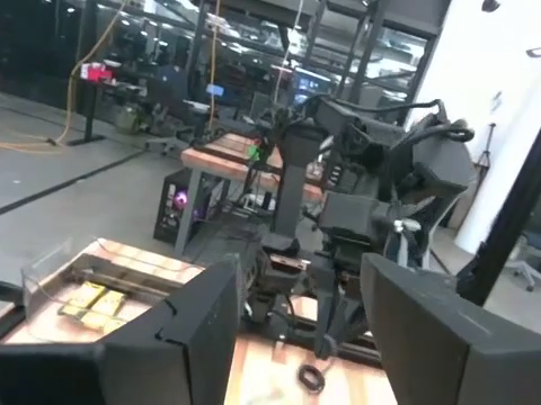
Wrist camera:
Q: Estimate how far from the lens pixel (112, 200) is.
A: 322.9 centimetres
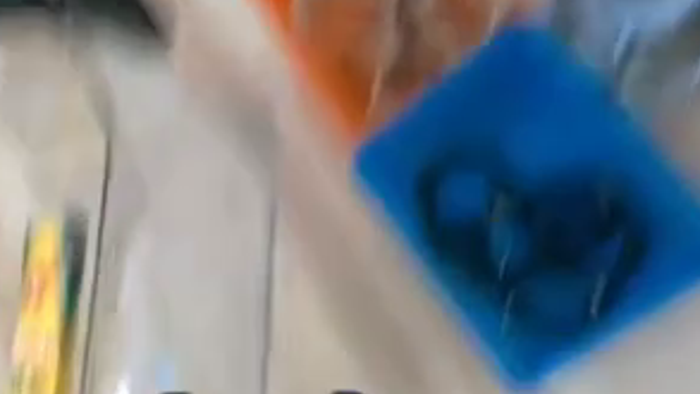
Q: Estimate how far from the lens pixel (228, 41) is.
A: 56.4 centimetres
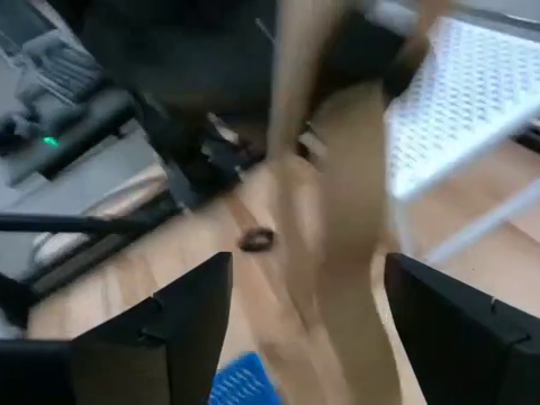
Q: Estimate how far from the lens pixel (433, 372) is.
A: 7.8 centimetres
